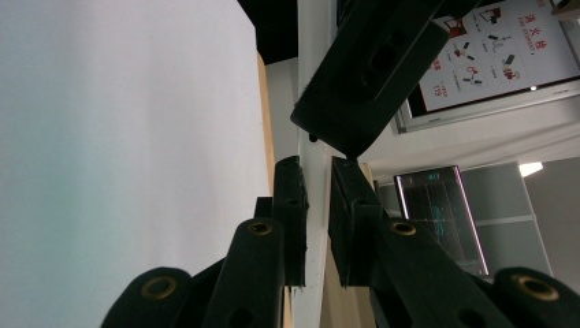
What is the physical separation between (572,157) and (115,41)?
2.39 metres

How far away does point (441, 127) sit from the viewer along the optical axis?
4.376 feet

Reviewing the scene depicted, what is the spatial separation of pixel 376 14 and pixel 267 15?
1455 mm

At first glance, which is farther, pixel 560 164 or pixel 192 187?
pixel 560 164

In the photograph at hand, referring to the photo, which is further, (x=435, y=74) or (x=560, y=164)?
(x=560, y=164)

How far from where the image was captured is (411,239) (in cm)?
6.4

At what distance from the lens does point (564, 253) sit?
167.4 centimetres

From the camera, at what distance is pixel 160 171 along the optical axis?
0.780ft

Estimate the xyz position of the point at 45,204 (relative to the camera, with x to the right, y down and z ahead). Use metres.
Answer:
(-0.125, 0.021, 0.151)

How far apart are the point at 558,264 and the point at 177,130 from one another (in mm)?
2230

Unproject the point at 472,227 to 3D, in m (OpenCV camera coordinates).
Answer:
(0.985, 0.345, 1.587)

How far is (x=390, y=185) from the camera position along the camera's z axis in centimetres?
202.6

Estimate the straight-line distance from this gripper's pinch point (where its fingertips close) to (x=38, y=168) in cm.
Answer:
14.3

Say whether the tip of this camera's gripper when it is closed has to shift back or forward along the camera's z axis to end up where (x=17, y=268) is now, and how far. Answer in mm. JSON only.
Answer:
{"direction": "forward", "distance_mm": 22}

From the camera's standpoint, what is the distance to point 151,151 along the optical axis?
0.23 meters

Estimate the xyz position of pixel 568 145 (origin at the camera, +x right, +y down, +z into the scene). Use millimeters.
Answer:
(1467, -95, 1552)

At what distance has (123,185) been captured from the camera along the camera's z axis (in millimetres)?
200

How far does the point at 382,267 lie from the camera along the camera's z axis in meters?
0.06

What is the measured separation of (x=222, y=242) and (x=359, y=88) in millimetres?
270

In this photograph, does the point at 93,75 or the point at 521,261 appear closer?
the point at 93,75

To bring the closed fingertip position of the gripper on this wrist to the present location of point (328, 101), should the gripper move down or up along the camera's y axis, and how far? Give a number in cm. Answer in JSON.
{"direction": "up", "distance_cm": 2.0}

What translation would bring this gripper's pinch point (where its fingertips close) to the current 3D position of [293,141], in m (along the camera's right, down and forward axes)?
(0.013, -0.122, 1.450)

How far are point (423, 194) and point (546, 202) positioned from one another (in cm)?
75.8

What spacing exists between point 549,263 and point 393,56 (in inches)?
88.26

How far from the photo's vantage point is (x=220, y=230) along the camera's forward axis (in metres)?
0.30

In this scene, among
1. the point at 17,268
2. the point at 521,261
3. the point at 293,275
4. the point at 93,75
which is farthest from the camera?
the point at 521,261

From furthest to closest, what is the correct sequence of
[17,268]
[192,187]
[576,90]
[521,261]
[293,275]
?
[521,261] > [576,90] > [192,187] > [17,268] > [293,275]
